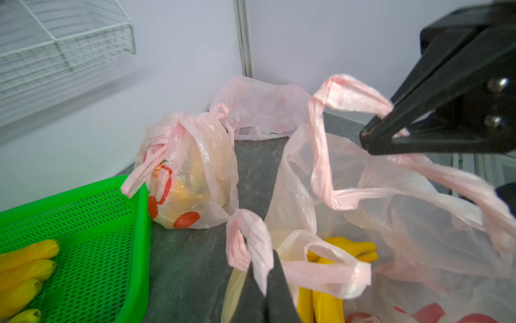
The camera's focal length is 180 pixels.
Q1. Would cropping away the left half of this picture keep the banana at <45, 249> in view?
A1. no

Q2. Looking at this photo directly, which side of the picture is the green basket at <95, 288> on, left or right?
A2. left

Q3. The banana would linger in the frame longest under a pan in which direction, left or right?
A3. left

